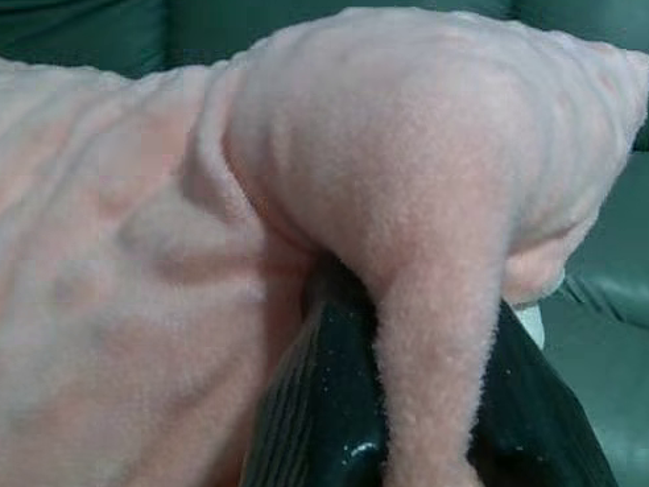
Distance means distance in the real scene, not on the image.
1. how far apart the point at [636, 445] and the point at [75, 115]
47.5 cm
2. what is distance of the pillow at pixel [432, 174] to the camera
6.7 cm
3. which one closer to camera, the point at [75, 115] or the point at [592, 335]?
the point at [75, 115]
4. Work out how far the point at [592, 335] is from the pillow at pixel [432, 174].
51.9 cm
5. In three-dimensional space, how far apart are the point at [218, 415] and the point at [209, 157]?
4.9 cm
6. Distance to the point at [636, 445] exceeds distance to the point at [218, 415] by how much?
33.3 cm
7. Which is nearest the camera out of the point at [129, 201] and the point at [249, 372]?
the point at [249, 372]
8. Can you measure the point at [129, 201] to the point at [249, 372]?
4.9 cm
